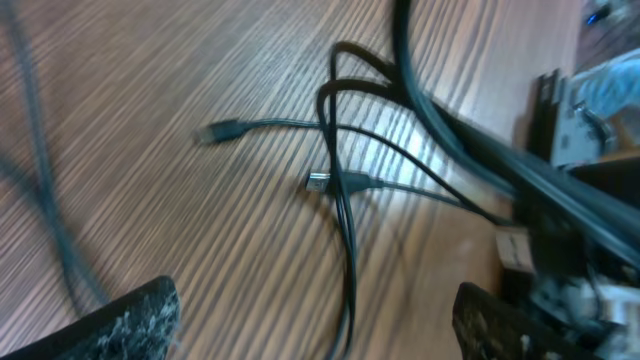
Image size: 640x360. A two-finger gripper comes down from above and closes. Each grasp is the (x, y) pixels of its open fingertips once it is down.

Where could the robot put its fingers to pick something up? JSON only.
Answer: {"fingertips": [[349, 64], [390, 67]]}

